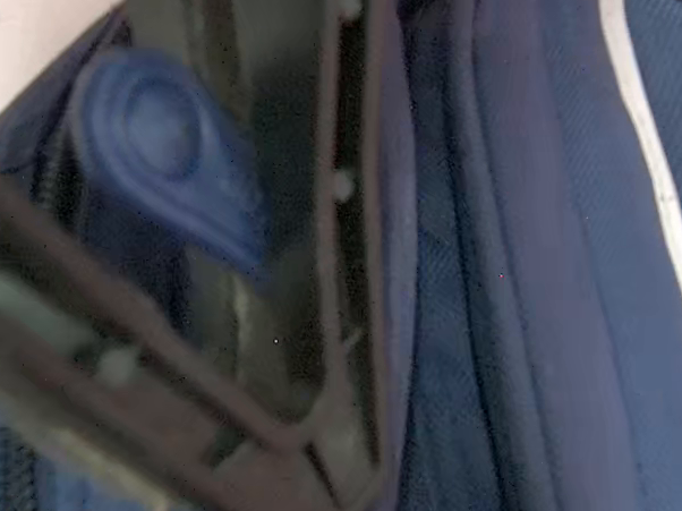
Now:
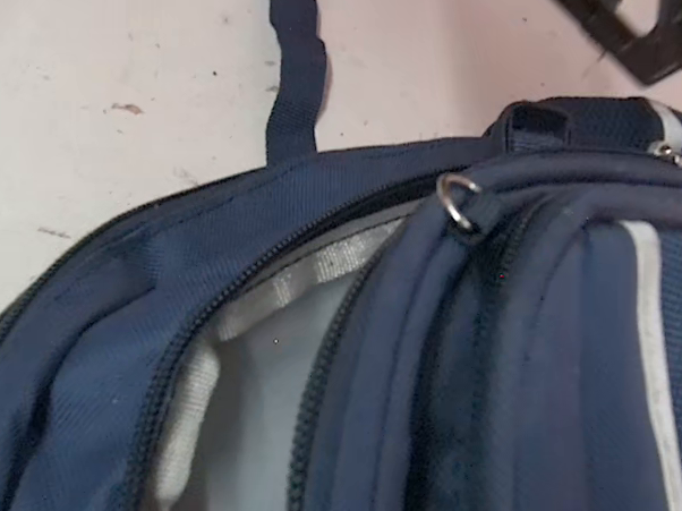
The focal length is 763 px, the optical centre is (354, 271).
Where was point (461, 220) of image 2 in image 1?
moved
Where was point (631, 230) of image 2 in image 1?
moved
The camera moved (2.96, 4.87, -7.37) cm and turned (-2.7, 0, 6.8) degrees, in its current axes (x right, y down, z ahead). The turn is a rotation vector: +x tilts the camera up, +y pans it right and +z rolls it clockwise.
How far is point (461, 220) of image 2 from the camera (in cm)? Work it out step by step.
Match in image 1: it moved, so can't triangulate
Depth: about 12.7 cm
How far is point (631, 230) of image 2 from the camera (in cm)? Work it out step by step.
Match in image 1: it moved, so can't triangulate
Depth: about 13.1 cm
